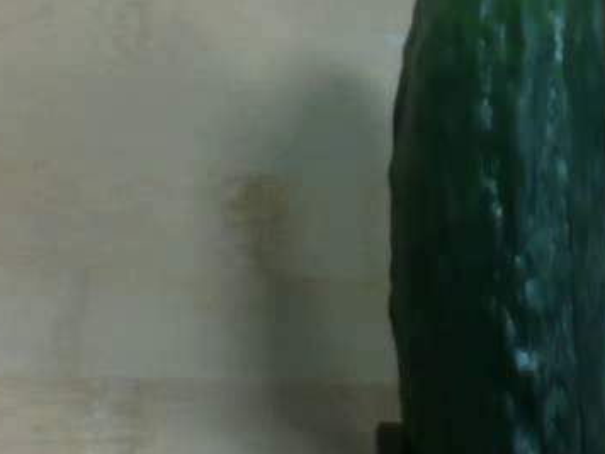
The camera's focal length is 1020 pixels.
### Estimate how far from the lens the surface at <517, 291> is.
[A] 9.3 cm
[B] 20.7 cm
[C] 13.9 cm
[C]

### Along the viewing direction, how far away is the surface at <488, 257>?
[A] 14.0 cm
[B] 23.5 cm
[A]

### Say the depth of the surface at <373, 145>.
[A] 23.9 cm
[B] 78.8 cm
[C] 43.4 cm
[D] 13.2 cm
[A]

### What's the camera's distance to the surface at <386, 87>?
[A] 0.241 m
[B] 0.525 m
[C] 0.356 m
[A]

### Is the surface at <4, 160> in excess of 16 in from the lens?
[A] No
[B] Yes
[A]

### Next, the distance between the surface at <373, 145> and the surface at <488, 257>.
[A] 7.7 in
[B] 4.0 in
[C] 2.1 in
[B]

